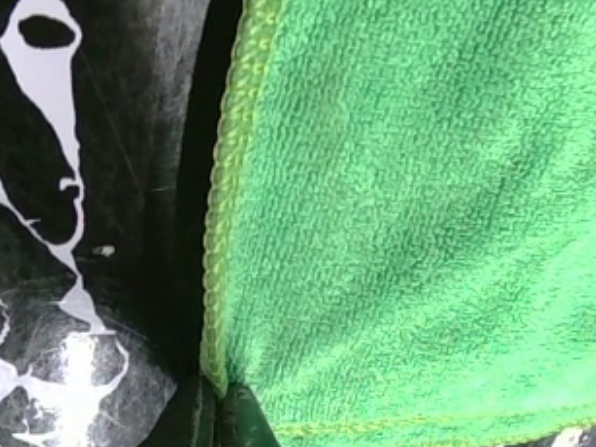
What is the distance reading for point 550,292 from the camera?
16.5 centimetres

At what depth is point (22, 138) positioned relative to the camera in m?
0.11

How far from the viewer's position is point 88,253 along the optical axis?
124mm

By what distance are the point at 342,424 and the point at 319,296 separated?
0.04m

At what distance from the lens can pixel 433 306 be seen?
0.15 meters

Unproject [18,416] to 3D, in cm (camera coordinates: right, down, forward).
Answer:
(-5.3, 3.7, 13.8)

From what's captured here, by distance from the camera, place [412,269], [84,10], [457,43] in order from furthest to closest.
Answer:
[412,269] → [457,43] → [84,10]

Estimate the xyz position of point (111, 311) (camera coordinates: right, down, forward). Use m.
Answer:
(-0.033, 0.016, 0.133)

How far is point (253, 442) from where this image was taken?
4.12 inches

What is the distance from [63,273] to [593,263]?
110 millimetres

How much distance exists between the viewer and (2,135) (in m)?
0.11

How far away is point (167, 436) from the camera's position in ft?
0.34

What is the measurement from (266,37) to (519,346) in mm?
97

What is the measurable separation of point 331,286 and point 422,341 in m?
0.03

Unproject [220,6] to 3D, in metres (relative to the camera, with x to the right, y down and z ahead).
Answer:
(-0.011, -0.031, 0.111)

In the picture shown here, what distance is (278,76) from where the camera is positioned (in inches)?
4.66

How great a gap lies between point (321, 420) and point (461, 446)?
0.05 metres

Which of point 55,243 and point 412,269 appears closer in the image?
point 55,243

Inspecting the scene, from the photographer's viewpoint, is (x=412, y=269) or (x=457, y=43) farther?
(x=412, y=269)

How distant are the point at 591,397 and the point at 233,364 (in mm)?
103

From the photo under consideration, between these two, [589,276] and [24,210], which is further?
[589,276]

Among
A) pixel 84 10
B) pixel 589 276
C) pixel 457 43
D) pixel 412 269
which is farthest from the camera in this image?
pixel 589 276

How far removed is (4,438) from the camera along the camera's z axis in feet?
0.46
